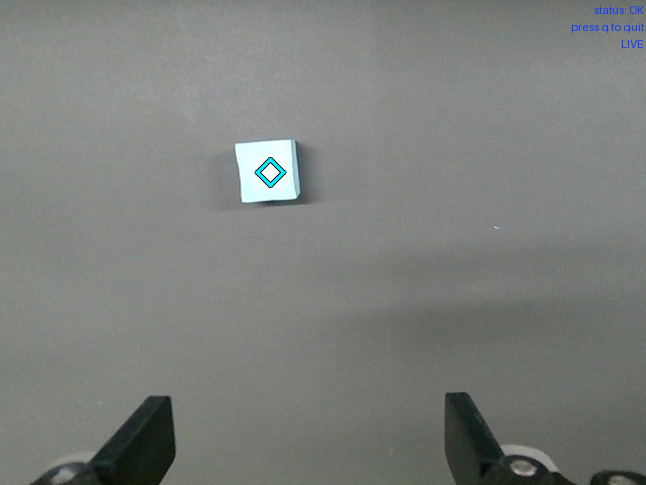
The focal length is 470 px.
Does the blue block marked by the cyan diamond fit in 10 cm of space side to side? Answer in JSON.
{"value": true}

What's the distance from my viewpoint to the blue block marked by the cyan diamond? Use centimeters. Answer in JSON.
{"value_cm": 48}

